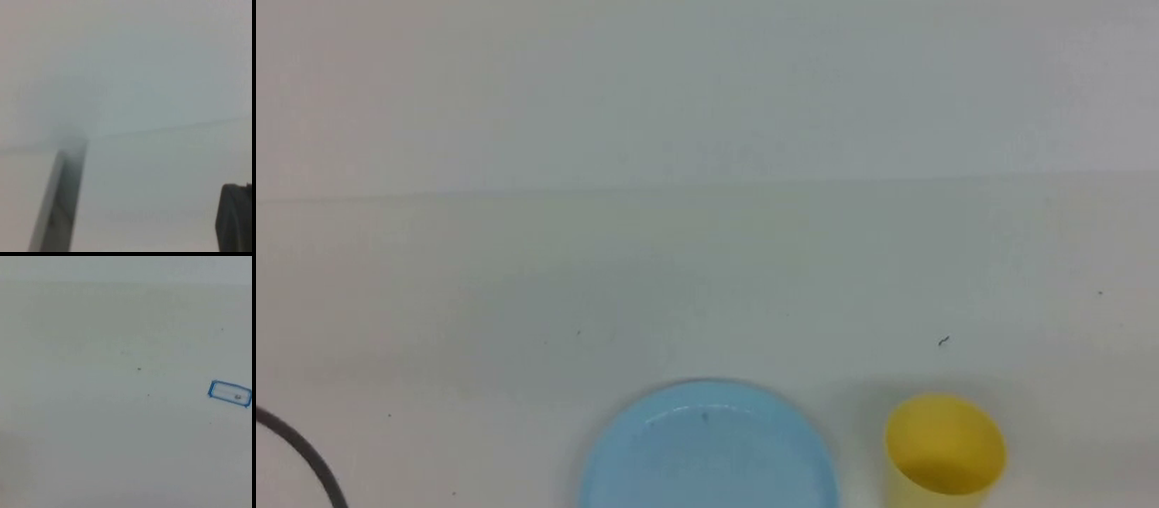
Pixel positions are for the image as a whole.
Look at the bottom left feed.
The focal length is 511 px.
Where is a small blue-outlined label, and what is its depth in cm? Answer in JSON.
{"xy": [230, 394], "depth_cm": 48.9}
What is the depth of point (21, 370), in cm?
50.2
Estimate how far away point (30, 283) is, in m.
0.605
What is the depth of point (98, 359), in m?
0.517
